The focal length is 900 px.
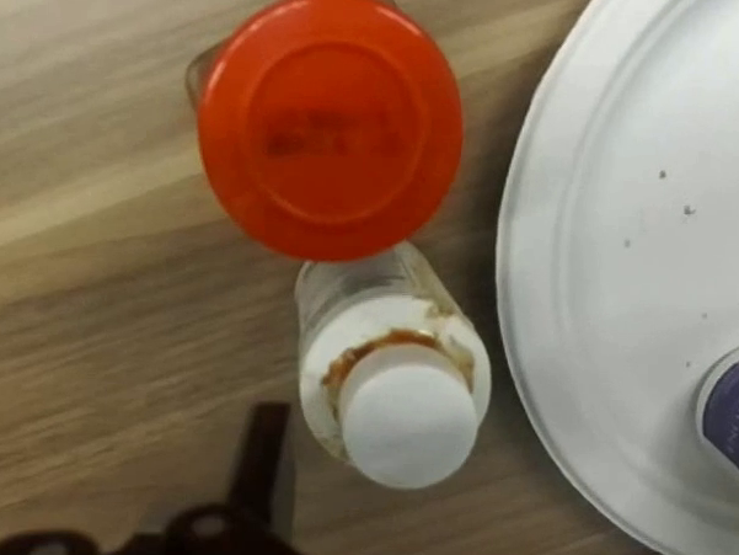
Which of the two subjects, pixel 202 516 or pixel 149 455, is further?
pixel 149 455

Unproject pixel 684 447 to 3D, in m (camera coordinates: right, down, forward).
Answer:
(0.098, 0.053, 0.278)

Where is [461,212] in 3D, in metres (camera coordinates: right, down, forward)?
(0.027, -0.019, 0.261)

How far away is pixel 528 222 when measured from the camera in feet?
0.799

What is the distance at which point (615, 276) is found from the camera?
268mm

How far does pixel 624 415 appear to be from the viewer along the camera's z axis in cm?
27.2

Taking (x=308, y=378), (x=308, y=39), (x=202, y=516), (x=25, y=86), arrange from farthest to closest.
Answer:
1. (x=25, y=86)
2. (x=308, y=378)
3. (x=308, y=39)
4. (x=202, y=516)

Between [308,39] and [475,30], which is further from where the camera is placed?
[475,30]

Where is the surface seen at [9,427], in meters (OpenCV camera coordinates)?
(-0.107, 0.045, 0.265)

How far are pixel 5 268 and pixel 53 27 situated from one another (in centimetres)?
6.8

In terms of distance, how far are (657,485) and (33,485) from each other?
0.617 ft

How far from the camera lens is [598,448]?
26.4cm

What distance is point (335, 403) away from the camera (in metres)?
0.185

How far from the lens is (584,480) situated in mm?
266

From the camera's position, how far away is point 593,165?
25.4 centimetres

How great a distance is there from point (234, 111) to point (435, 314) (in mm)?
67

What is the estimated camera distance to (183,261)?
0.845 ft

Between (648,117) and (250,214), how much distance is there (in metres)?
0.150

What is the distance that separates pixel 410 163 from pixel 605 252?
0.440ft

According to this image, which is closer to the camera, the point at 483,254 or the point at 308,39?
the point at 308,39

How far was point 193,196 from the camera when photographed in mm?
253

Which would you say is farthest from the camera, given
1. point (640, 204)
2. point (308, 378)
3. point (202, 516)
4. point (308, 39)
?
point (640, 204)

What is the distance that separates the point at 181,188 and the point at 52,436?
0.085 m
